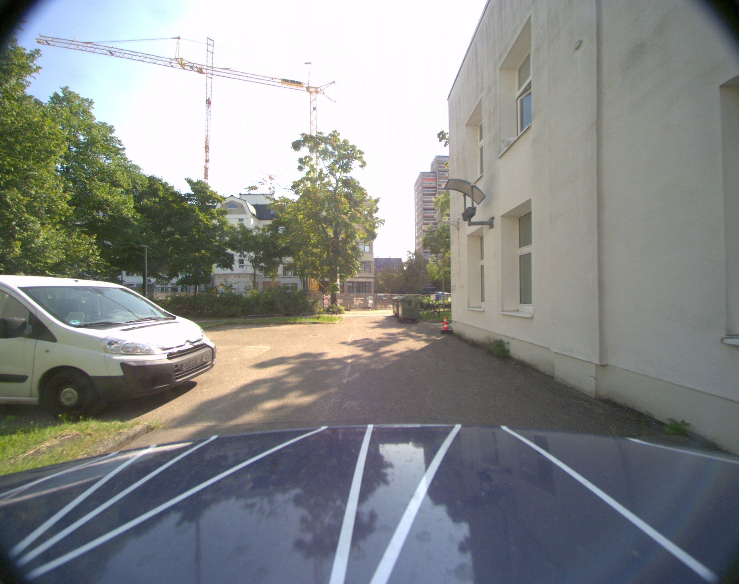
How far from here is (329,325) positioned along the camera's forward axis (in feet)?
43.4

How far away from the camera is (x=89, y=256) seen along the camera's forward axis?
1125 cm

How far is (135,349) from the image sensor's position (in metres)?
3.58

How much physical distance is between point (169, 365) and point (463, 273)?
759 centimetres

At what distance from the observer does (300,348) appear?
8002 millimetres

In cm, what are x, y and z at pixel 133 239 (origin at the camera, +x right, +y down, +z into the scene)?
(-1437, -337, 1572)

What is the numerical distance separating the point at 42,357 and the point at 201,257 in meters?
16.4

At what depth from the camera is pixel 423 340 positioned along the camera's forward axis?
9635mm

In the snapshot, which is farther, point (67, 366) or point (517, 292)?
point (517, 292)

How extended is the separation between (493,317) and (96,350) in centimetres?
708

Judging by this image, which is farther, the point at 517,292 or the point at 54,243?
the point at 54,243

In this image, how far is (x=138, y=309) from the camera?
4.76 m

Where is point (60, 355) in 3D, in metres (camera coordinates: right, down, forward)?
(-3.76, 0.73, 3.14)

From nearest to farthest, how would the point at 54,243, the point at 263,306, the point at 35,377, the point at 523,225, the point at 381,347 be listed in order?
the point at 35,377 < the point at 523,225 < the point at 381,347 < the point at 54,243 < the point at 263,306

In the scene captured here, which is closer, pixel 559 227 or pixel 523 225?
pixel 559 227

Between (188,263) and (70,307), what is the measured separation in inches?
618

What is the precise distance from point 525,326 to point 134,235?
21.2 meters

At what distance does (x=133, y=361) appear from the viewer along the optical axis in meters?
3.48

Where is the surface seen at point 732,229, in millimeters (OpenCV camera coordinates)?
(3063, -551, 2201)

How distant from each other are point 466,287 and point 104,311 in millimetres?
8111

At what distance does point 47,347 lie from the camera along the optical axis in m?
3.16

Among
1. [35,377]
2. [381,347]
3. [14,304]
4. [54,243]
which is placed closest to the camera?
[35,377]

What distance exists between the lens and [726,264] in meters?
2.23
